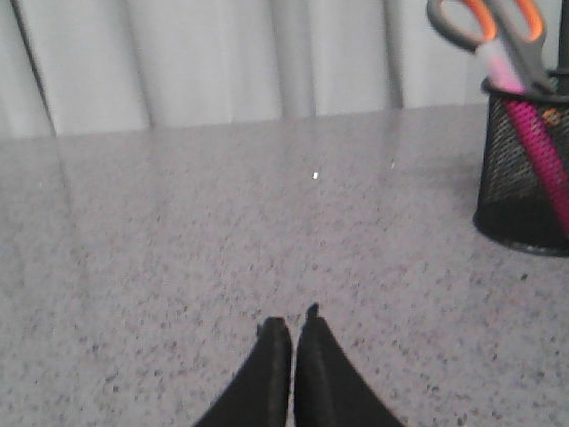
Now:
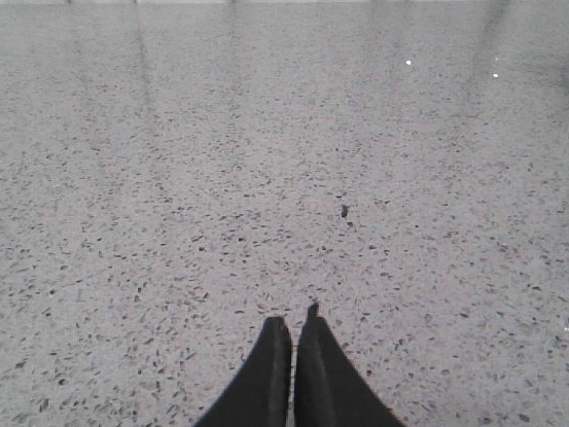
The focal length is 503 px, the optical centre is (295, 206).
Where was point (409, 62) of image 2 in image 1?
[316, 174]
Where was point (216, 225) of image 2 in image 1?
[132, 363]
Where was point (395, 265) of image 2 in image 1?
hidden
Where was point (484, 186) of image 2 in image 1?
[386, 291]
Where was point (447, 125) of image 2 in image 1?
[351, 233]
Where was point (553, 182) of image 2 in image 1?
[445, 281]
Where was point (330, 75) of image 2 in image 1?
[245, 193]
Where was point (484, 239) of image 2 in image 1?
[387, 344]
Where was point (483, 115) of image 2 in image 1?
[382, 221]
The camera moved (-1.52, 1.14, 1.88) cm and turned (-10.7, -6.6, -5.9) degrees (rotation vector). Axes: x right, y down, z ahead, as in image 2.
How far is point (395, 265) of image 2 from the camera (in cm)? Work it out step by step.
Same point in image 1: hidden, so can't triangulate
Estimated depth ≈ 20.2 cm
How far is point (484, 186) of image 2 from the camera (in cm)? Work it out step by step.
Same point in image 1: (386, 291)
Lens distortion: small
Corrected for the turn = (386, 291) rotated by (10.7, 6.6, 5.9) degrees = (441, 209)
Disparity in x = 441 - 484 = -43 px
Pixels from centre = 441 - 295 = 146 px
Depth = (focal length · move right - pixels from centre · move ahead) / disparity = (503 · (-1.52) - 146 · 1.88) / (-43) = (-764.56 - 274.48) / (-43) = -1039.04 / (-43) = 24.2 cm
